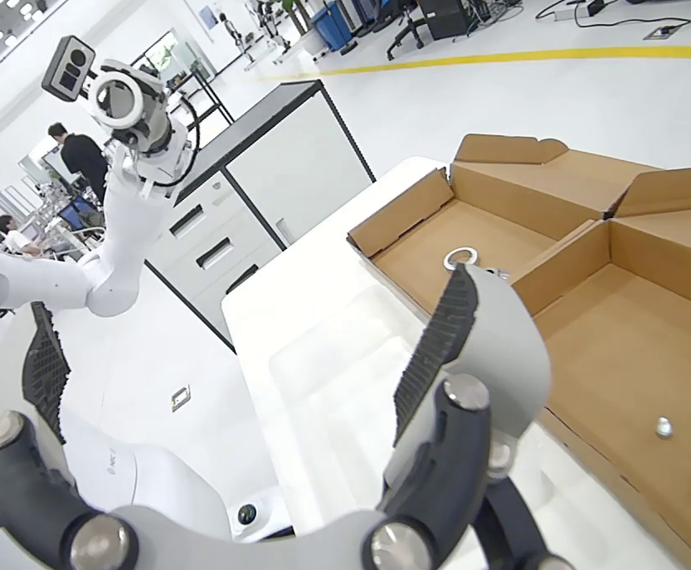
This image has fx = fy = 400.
Does the gap between the lens and the point at (182, 392) exceed 1 metre? Answer yes or no.
=> Yes.
Compared with the point at (248, 204), is the point at (126, 387) farther from the camera? Answer yes or no.
=> Yes.
in the picture how much farther away the point at (187, 328) is than the point at (396, 214)
Measure in metres. A rough figure will do. Just the number.
=> 1.6
Compared with the point at (178, 41), is the point at (287, 285) farther from the camera? Answer yes or no.
=> No.
How far would I have to move to get from the point at (396, 214) to the point at (187, 328) in a straight line in metres? A rough figure will do. Just the number.
=> 2.0
